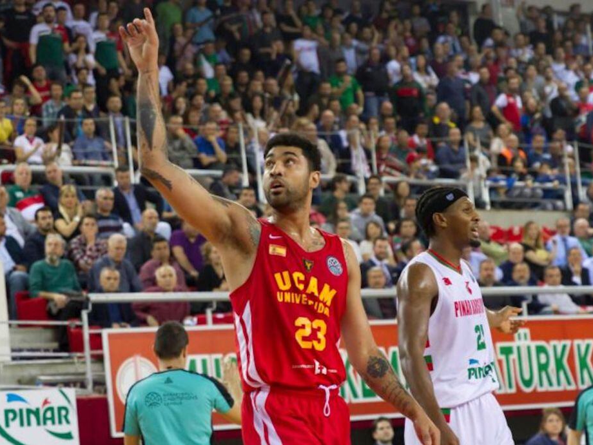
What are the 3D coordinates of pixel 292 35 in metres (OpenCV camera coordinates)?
(-0.07, -3.16, 22.52)

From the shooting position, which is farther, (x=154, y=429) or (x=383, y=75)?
(x=383, y=75)

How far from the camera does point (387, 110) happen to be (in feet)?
69.2

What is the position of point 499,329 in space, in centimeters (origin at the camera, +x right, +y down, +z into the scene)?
(123, 65, 810)

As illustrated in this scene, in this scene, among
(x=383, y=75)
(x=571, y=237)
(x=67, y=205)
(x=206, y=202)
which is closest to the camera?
(x=206, y=202)

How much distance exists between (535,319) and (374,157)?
5.82m

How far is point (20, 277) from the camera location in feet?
42.9

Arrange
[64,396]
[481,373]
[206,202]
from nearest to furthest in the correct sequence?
[206,202] → [481,373] → [64,396]

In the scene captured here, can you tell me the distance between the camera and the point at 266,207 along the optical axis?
15802mm

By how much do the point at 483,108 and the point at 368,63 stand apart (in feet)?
6.98

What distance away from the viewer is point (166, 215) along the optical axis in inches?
616

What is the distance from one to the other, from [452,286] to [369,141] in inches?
492

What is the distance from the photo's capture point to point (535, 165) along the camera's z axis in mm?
21284

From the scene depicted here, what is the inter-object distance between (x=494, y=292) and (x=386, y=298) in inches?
45.9

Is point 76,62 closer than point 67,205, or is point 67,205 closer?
point 67,205

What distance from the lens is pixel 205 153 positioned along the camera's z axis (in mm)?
17912

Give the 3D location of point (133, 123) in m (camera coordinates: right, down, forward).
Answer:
(-2.24, -1.36, 18.23)

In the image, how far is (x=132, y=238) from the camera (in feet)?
47.8

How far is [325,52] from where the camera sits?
2221cm

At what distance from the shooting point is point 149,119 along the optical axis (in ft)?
17.8

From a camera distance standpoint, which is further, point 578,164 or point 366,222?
point 578,164

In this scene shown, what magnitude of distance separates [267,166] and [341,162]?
13616 millimetres

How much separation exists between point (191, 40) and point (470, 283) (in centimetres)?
1381
